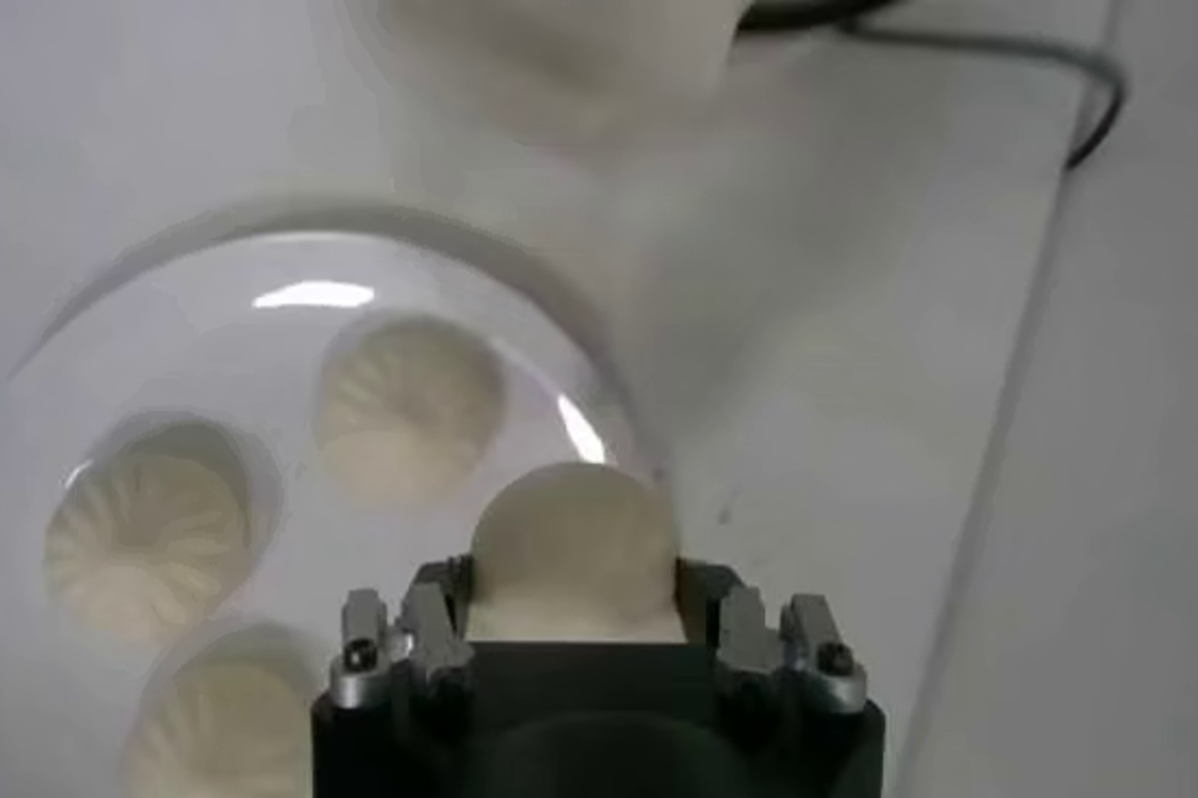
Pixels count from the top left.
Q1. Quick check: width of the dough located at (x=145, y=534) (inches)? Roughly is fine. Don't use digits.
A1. Four inches.

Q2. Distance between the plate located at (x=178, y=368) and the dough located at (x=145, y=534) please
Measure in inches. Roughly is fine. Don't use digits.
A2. Three inches.

